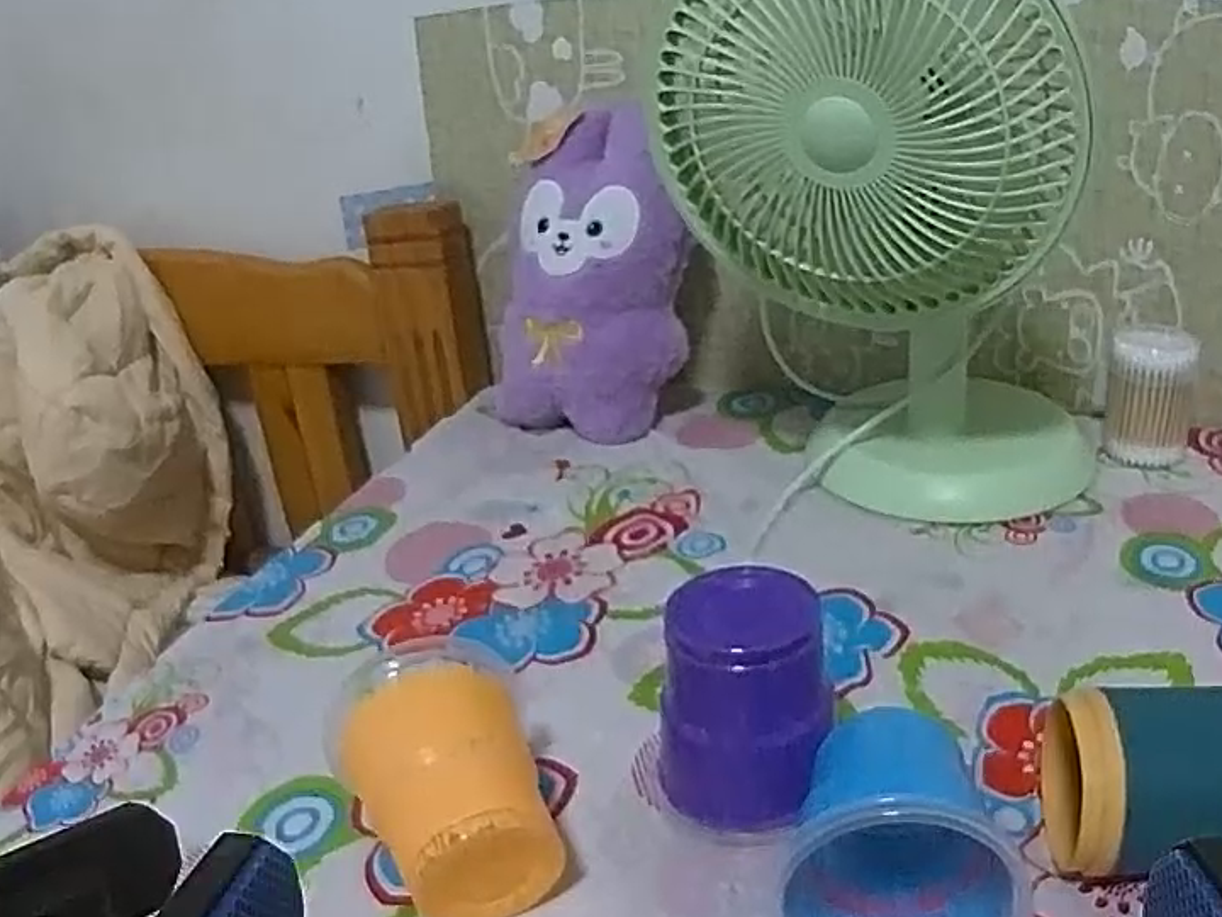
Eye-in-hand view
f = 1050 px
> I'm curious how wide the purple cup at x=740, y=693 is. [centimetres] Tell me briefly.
roughly 5.8 cm
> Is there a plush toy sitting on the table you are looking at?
Yes, a plush toy is sitting at the back of the table.
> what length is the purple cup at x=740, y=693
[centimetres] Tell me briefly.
Around 9.3 cm, longest side.
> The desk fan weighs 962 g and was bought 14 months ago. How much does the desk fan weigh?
The desk fan weighs 962 g.
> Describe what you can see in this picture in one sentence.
A table with a colourful floral cover holds several plastic cups, a purple plush toy, a green fan and a container of cotton swabs, with a wooden frame and a beige quilt to the left.
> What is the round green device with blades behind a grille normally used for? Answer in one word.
Cooling
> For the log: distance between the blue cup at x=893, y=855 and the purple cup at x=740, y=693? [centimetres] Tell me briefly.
Estimated: 7.7 cm.
